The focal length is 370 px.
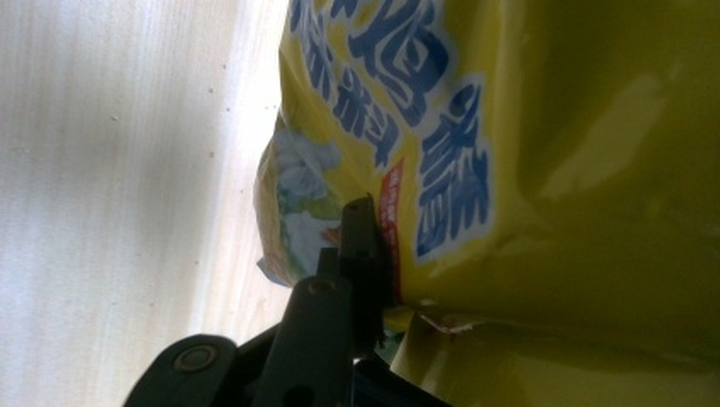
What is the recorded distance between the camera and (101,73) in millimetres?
158

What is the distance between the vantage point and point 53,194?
0.502ft

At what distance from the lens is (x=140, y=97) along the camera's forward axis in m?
0.174

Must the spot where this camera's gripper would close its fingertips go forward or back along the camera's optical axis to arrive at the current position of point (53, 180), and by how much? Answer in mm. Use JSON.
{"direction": "forward", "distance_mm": 40}

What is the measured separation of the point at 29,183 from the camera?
14.5 cm

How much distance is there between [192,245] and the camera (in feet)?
0.724

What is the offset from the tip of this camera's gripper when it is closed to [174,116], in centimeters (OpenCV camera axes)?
(-10.5, -5.2, 7.8)

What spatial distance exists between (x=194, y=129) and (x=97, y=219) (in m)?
0.066

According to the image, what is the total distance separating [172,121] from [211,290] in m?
0.113

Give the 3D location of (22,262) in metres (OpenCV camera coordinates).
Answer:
(-0.137, 0.024, 0.149)

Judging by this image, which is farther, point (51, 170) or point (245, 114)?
point (245, 114)

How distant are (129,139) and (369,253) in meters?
0.153

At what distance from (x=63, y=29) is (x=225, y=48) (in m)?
0.079

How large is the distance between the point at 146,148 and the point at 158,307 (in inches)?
3.63

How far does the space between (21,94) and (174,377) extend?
0.146 meters

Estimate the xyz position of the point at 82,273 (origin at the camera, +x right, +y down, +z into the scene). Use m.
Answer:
(-0.129, 0.033, 0.170)

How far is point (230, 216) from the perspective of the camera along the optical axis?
0.787 ft

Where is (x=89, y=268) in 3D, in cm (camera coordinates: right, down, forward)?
(-12.7, 3.1, 17.3)

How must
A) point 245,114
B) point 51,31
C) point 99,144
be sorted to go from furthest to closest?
point 245,114, point 99,144, point 51,31

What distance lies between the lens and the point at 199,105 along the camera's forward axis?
202mm

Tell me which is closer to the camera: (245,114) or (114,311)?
(114,311)

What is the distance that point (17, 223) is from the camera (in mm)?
145

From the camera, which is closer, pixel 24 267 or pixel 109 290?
pixel 24 267

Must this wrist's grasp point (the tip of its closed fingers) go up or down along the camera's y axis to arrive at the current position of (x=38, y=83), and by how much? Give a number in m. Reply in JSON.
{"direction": "up", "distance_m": 0.052}

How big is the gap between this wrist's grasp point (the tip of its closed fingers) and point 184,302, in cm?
17.1

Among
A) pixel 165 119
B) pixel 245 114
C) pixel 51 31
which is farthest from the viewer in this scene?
pixel 245 114

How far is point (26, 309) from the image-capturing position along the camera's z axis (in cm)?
15.5
